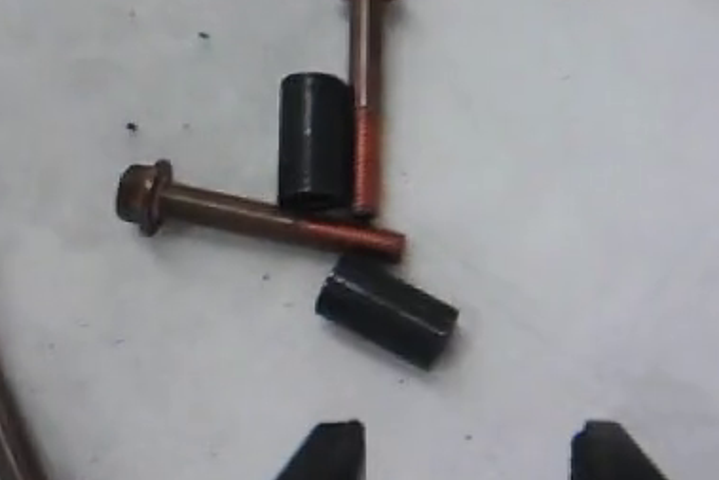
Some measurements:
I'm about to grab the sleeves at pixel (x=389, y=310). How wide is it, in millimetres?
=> 18mm
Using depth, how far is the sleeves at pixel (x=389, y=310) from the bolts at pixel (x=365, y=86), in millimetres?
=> 65mm
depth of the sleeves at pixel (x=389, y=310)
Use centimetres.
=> 24.2cm
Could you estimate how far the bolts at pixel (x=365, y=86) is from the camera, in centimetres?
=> 26.1cm
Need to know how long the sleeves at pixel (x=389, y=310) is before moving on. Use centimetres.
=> 3.6cm
